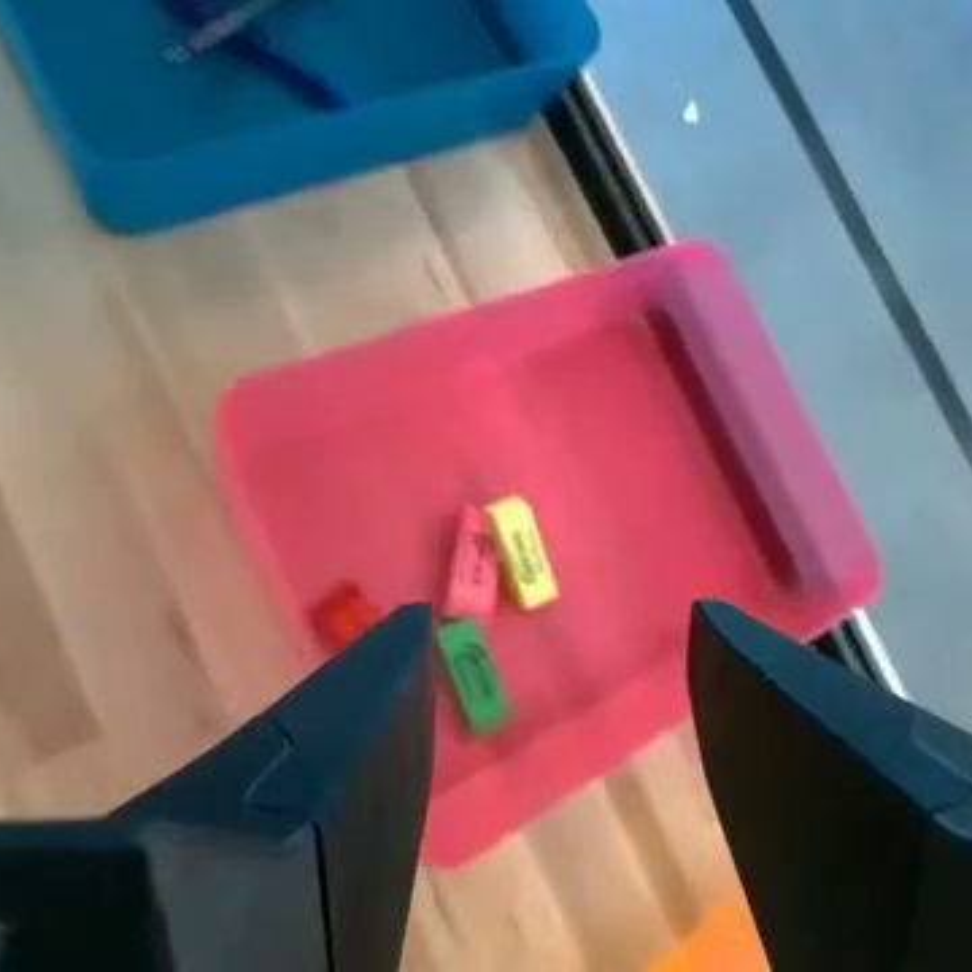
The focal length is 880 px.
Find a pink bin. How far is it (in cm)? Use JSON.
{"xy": [587, 395], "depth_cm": 44.4}
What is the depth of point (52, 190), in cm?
37.0
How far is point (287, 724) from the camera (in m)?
0.072
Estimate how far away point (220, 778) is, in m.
0.063
